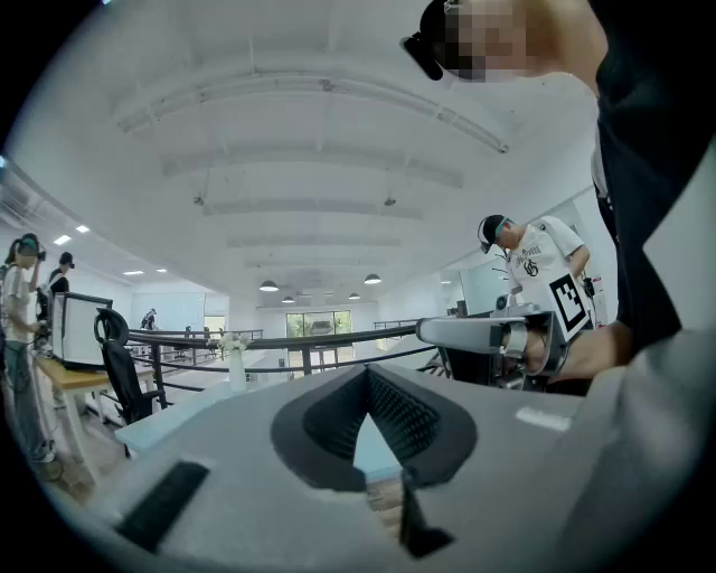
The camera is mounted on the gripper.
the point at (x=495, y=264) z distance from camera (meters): 4.006
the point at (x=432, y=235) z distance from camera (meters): 4.714
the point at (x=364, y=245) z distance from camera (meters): 5.166
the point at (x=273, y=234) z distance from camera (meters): 4.401
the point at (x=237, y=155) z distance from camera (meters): 1.945
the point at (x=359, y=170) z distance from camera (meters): 2.755
